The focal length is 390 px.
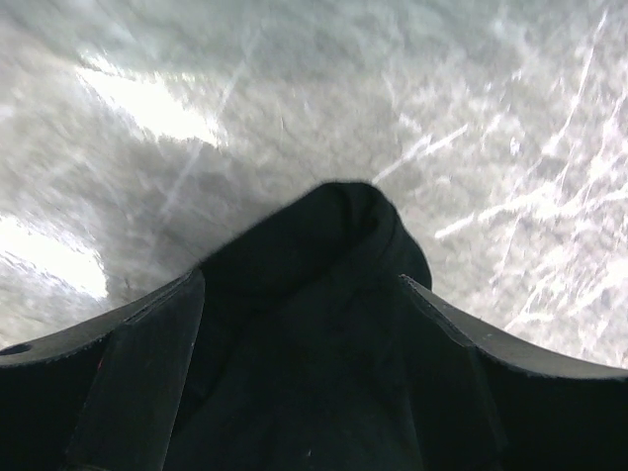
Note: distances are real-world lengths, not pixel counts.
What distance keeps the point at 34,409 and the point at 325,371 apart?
14.3cm

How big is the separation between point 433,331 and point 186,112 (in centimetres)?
12.0

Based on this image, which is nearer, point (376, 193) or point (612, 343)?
point (376, 193)

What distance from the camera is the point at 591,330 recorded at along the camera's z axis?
25.5 cm

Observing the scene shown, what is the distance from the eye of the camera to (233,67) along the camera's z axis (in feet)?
0.502

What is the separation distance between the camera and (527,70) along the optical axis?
202mm

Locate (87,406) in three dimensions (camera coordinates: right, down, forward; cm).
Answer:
(-4.4, 3.3, 7.5)

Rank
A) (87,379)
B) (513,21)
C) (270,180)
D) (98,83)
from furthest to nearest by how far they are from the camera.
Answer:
(513,21) → (270,180) → (98,83) → (87,379)

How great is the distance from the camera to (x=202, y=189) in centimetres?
15.7

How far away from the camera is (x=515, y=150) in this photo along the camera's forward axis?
208mm

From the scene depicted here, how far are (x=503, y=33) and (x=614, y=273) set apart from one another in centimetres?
17.4

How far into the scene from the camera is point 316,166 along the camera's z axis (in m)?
0.172

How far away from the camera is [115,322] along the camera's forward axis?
3.68 inches

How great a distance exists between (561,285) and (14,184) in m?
0.283

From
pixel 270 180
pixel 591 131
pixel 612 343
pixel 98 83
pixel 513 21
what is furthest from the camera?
pixel 612 343

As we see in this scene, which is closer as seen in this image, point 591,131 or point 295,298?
point 295,298

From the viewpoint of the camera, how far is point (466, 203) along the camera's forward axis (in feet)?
0.664

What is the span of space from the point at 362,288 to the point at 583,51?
181mm

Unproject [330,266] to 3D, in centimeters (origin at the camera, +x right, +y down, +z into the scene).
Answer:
(0.8, 1.4, 17.8)

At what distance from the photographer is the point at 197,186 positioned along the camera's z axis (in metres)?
0.156

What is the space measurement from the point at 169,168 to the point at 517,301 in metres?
0.203

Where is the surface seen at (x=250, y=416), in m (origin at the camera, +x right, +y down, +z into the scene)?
(-0.029, 0.083, 0.177)
